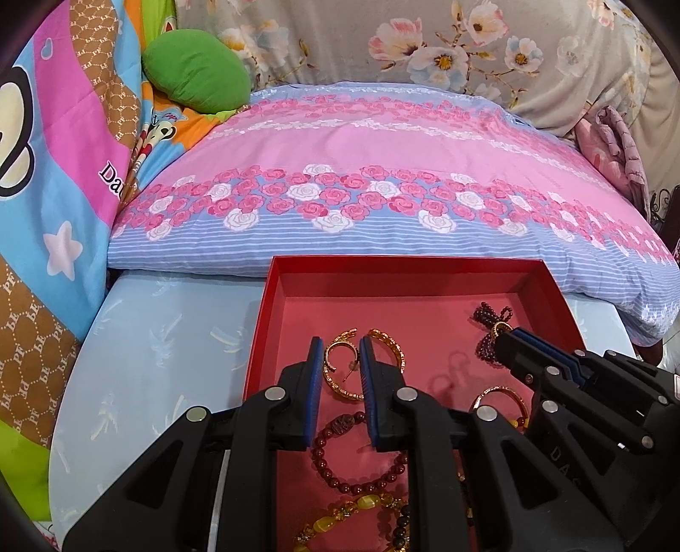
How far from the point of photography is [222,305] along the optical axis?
223 millimetres

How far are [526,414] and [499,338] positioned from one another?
0.09 metres

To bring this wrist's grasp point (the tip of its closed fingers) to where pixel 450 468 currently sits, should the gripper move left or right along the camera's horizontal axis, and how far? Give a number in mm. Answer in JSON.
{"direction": "right", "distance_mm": 27}

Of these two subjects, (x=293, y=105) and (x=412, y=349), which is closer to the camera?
(x=412, y=349)

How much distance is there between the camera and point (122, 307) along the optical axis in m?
0.21

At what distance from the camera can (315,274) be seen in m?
0.20

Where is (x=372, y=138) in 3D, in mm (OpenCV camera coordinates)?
(55, -230, 393)

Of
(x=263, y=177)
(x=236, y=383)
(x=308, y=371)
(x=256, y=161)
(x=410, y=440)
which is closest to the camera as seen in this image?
(x=410, y=440)

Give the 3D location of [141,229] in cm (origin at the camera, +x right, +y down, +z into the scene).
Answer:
(-23.9, -5.6, 24.5)

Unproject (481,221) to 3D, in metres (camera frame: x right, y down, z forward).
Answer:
(0.155, -0.059, 0.253)

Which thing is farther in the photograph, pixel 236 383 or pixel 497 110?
pixel 497 110

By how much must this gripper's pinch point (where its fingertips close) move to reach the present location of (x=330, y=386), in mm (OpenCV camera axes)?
(-7, 42, 41)

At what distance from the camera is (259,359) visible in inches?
5.91

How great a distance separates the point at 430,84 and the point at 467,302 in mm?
879

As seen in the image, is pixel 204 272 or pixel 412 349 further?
pixel 204 272

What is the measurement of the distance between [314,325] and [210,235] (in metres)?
0.14

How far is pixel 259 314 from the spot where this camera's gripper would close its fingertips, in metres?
0.06

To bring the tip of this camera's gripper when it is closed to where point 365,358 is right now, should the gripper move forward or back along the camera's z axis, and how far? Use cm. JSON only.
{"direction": "back", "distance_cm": 2.8}

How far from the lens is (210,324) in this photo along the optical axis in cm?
20.9

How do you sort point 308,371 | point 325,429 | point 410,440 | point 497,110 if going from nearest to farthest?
point 410,440
point 308,371
point 325,429
point 497,110

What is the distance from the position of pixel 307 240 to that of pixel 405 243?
86mm

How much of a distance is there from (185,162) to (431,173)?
1.278 feet

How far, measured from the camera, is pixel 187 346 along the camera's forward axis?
193mm

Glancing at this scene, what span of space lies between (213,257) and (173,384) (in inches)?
4.76

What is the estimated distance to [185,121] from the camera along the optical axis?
1.361ft

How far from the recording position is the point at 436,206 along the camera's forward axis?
0.27 m

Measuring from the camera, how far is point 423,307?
0.709 feet
